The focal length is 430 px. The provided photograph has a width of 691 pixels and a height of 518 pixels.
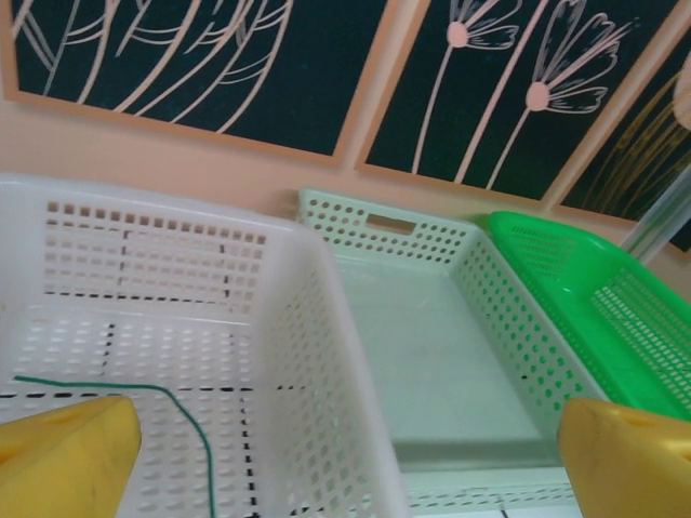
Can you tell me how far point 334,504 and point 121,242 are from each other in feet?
0.814

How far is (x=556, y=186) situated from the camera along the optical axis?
2.120ft

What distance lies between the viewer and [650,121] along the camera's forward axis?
0.616 metres

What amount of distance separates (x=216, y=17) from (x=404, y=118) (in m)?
0.227

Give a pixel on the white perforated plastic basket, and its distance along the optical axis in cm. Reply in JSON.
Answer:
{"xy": [162, 249], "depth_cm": 34.8}

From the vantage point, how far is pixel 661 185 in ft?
2.348

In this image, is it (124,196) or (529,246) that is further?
(529,246)

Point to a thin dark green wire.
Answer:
[187, 413]

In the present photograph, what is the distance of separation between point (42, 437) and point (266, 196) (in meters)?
0.455

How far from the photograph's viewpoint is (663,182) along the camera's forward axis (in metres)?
0.711

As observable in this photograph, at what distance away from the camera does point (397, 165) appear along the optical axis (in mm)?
542

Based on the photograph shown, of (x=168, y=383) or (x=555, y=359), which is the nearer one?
(x=168, y=383)

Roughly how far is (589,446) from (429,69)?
1.522 feet

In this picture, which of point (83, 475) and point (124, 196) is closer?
point (83, 475)

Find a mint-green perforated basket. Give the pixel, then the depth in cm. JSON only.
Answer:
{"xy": [356, 211], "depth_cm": 51.1}

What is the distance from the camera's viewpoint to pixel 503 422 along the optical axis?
41.7 cm

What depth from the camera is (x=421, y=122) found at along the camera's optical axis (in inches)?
20.17

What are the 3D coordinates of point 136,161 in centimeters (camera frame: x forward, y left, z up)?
(44.4, 21.8, 10.2)

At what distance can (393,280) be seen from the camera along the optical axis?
0.542 m

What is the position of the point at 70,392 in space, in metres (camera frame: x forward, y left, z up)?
(0.294, 0.192, -0.093)
